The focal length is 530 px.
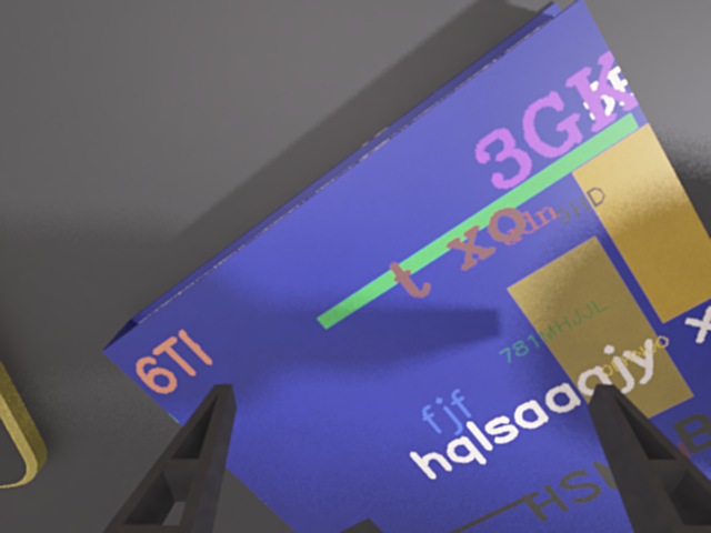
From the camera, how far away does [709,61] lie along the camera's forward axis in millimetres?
109

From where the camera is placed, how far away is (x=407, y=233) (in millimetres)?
110

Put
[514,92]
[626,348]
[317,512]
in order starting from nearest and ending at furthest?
[514,92], [626,348], [317,512]

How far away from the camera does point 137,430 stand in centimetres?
15.5

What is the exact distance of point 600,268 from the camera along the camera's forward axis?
0.11m

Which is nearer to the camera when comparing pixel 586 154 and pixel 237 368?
pixel 586 154

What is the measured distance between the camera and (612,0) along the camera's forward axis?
0.10m

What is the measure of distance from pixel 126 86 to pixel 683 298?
0.13 meters

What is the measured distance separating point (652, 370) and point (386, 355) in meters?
0.06

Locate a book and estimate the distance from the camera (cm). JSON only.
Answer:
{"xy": [456, 309], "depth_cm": 11.7}

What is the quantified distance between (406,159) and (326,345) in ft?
0.15

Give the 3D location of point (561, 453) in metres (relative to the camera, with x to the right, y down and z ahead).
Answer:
(0.051, 0.046, 0.132)

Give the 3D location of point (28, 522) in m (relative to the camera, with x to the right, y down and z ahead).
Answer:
(-0.105, 0.082, 0.172)

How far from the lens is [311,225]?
0.362 feet

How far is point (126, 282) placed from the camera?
13.5 cm

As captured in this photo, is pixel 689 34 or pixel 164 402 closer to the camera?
pixel 689 34

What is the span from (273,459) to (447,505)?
4.7cm

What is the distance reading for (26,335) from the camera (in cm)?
14.3
